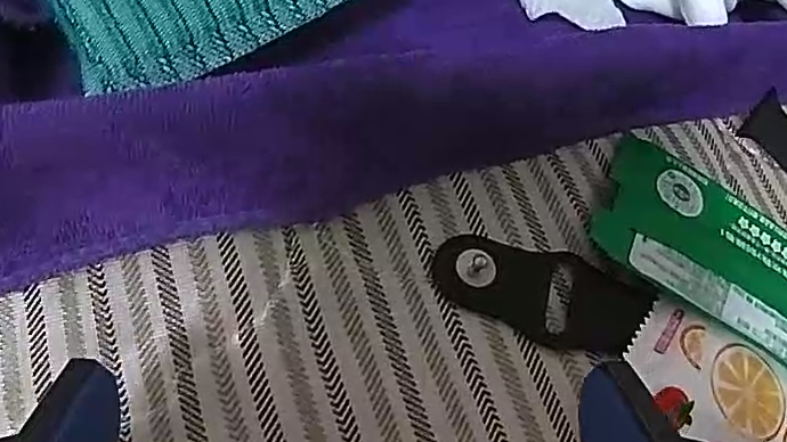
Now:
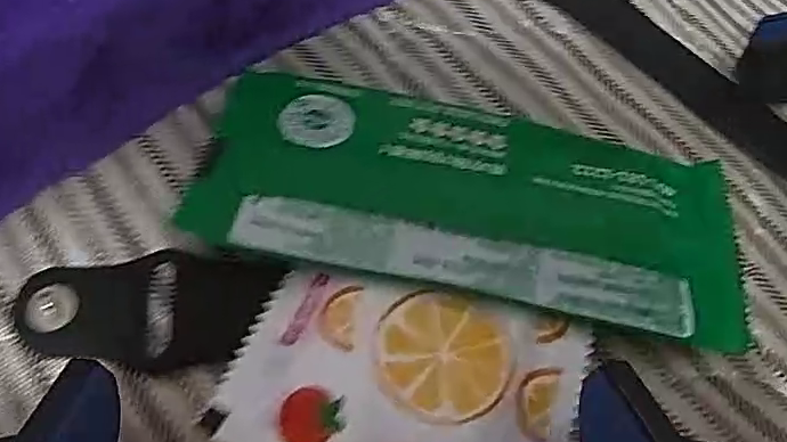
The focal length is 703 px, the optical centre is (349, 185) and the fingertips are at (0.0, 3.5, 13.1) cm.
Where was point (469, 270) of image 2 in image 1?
[768, 339]
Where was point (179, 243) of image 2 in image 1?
[577, 250]
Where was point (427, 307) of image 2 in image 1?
[741, 355]
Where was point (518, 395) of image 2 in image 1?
[784, 435]
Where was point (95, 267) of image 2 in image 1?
[510, 247]
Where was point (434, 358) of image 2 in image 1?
[744, 392]
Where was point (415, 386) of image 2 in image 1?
[733, 408]
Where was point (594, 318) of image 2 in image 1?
out of view
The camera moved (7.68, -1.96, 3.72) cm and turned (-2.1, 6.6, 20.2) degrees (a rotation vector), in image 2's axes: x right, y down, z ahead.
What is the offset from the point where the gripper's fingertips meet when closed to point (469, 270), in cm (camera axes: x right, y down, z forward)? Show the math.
Same point in image 1: (768, 339)
Lens distortion: too large to triangulate
Depth: about 13.9 cm
Right of the camera = (x - centre x) * depth / focal length = (469 - 349) * 13.9 / 703 = 2.4 cm
Down from the camera = (y - centre y) * depth / focal length = (270 - 185) * 13.9 / 703 = 1.7 cm
Offset = (right, down, depth) - fingertips = (2.4, 1.7, 13.9) - (0.0, 3.5, 13.1) = (2.4, -1.8, 0.8) cm
Would the fingertips close on that exact spot? maybe
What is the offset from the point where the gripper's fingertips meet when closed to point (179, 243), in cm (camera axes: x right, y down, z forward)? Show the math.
Same point in image 1: (577, 250)
Lens distortion: small
Without the rotation = (577, 250) rotated by (2.1, -6.6, -20.2) degrees = (495, 157)
Parallax in x = 495 - 179 = 316 px
Pixels from centre = 495 - 349 = 146 px
Depth = (focal length * move right - pixels from centre * move ahead) / parallax = (703 * 7.68 - 146 * 3.72) / 316 = (5399.04 - 543.12) / 316 = 4855.92 / 316 = 15.4 cm
Right of the camera = (x - centre x) * depth / focal length = (179 - 349) * 15.4 / 703 = -3.7 cm
Down from the camera = (y - centre y) * depth / focal length = (243 - 185) * 15.4 / 703 = 1.3 cm
Offset = (right, down, depth) - fingertips = (-3.7, 1.3, 15.4) - (0.0, 3.5, 13.1) = (-3.7, -2.2, 2.3) cm
Would the fingertips close on that exact spot? no
